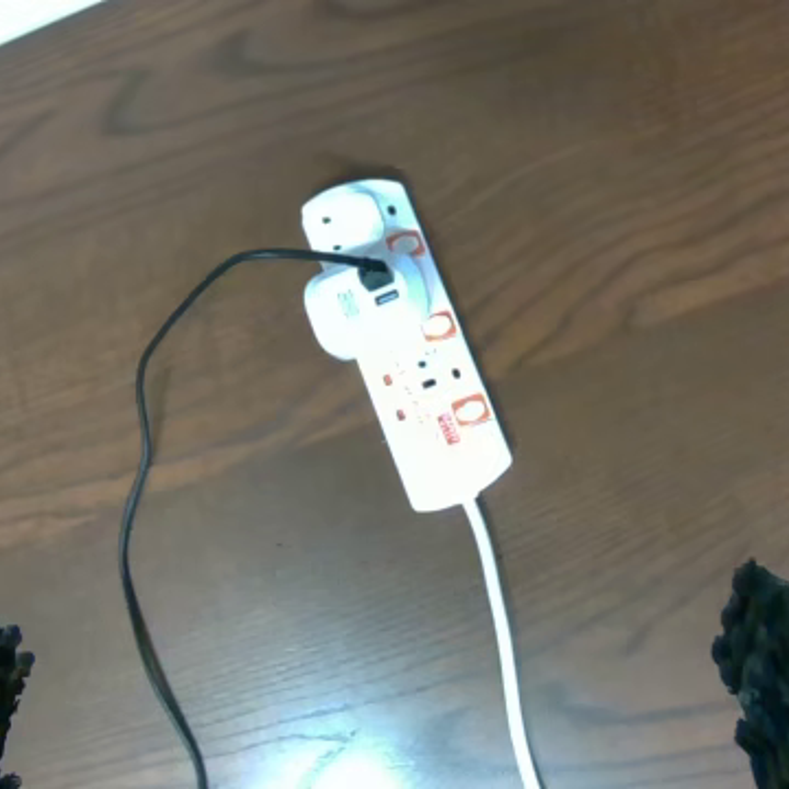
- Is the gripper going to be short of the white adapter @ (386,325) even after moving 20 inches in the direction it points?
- No
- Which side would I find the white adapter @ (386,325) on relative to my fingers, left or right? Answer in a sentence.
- Aligning the TCP with the white adapter @ (386,325) requires a shift to the right.
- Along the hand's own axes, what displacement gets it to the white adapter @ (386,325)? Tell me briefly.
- It's 1.0 inches right, 2.4 inches down and 12.1 inches forward.
